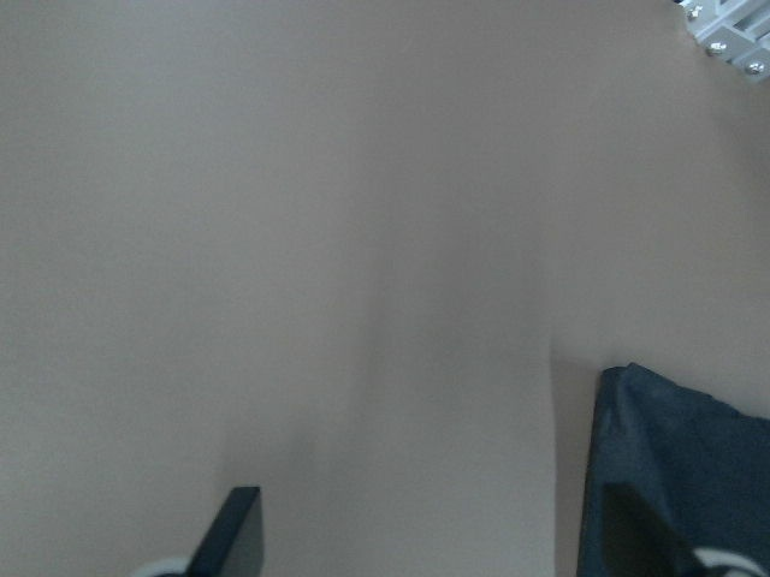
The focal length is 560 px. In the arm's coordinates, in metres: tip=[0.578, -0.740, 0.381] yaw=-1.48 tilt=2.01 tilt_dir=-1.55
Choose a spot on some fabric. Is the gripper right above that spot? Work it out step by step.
Fabric: at (693, 456)
Going straight down, the gripper lands at: (431, 490)
Error right in the picture ≈ 0.147 m
Error up in the picture ≈ 0.027 m
Picture right, in the arm's axes = (cos(yaw), sin(yaw)) = (cos(-1.48), sin(-1.48)) = (0.091, -0.996)
Picture up, in the arm's axes = (-sin(yaw), cos(yaw)) = (0.996, 0.091)
Move = error right * picture right + error up * picture up = 0.147 * (0.091, -0.996) + 0.027 * (0.996, 0.091) = (0.040, -0.144) m
Target = tip + move = (0.578, -0.740) + (0.040, -0.144) = (0.618, -0.884) m
Length of the move = sqrt(0.040^2 + (-0.144)^2) = 0.149 m
Lined up (within 0.02 m)? 0.149 >= 0.02, so no
